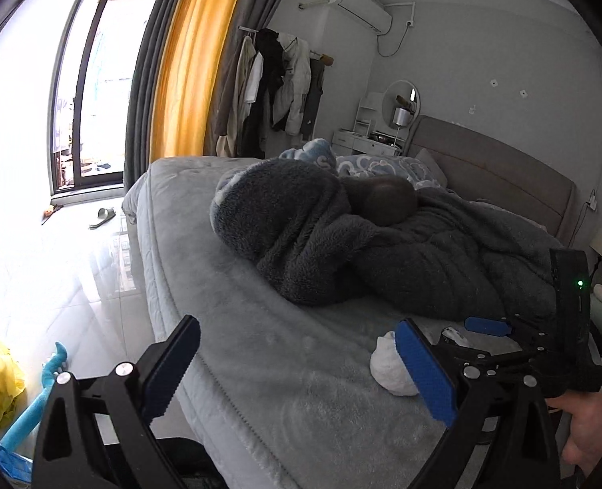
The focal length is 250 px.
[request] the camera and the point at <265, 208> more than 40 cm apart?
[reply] no
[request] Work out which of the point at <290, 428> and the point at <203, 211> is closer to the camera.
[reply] Of the point at <203, 211> and the point at <290, 428>, the one nearer the lens is the point at <290, 428>.
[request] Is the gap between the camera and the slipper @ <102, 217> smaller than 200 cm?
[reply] yes
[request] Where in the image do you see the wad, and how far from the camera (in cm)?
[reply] <390, 369>, 21.8 cm
